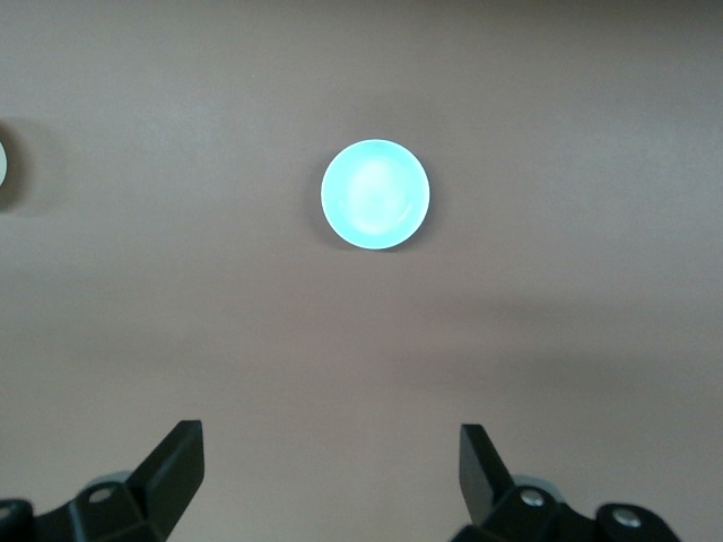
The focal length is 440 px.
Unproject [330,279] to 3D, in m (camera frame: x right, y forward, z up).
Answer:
(-0.042, 0.549, -0.008)

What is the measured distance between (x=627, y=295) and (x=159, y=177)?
597mm

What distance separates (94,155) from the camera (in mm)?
531

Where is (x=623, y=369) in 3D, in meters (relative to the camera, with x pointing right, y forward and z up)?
(0.333, 0.558, -0.125)

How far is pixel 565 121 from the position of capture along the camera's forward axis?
510mm

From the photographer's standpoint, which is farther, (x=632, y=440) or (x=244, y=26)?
(x=632, y=440)

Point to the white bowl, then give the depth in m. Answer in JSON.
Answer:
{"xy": [3, 171], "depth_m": 0.526}

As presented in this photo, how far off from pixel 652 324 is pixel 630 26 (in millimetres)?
355

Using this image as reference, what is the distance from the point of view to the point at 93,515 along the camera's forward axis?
3.88 inches

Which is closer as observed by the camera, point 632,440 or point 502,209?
point 502,209

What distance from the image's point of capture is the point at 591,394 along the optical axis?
0.564 meters

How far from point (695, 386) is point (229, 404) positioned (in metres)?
0.607

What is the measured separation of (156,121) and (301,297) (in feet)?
0.902

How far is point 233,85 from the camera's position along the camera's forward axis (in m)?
0.513

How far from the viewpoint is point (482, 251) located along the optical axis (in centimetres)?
53.8

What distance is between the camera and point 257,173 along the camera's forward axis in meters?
0.530

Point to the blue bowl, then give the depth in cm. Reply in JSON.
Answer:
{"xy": [375, 192], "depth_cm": 52.2}

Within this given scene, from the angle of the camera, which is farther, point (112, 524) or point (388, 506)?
point (388, 506)

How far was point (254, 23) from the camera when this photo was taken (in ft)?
1.646
